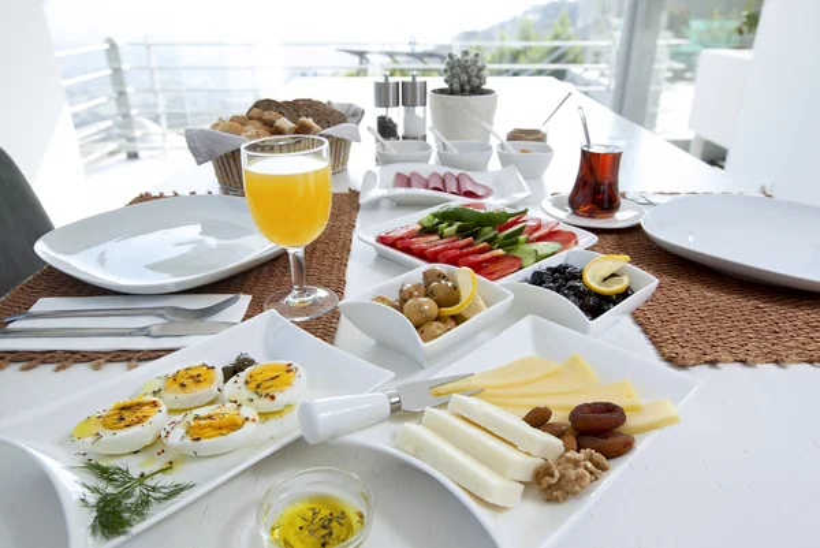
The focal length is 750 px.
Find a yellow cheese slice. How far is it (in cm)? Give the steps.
Position in the image: (574, 398)
Edge pixels: (476, 396), (637, 395)
Span in the image = sqrt((637 - 476)**2 + (396 - 395)**2) = 161 px
Physical span ~ 11.1 cm
Distance = focal length * physical span / span in the image = 750 * 11.1 / 161 = 51.7 cm
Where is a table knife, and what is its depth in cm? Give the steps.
Position in the image: (368, 407)
Edge pixels: (299, 425), (480, 390)
Span in the image = sqrt((480 - 299)**2 + (425 - 390)**2) = 184 px
Physical span ~ 11.9 cm
Distance = focal length * physical span / span in the image = 750 * 11.9 / 184 = 48.5 cm
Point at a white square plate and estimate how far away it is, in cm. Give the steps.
Position in the image: (160, 243)
Edge pixels: (40, 254), (278, 246)
Span in the image = sqrt((278 - 40)**2 + (254 - 246)**2) = 238 px
Physical span ~ 24.7 cm
Distance = focal length * physical span / span in the image = 750 * 24.7 / 238 = 77.8 cm
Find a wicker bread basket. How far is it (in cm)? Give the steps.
Position in the image: (293, 112)
Edge pixels: (215, 172), (343, 115)
Span in the image = sqrt((343 - 215)**2 + (172 - 115)**2) = 140 px
Physical span ~ 19.4 cm
Distance = focal length * physical span / span in the image = 750 * 19.4 / 140 = 103.9 cm
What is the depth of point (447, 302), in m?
0.613
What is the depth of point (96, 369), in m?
0.594
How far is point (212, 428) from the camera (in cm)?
48.9
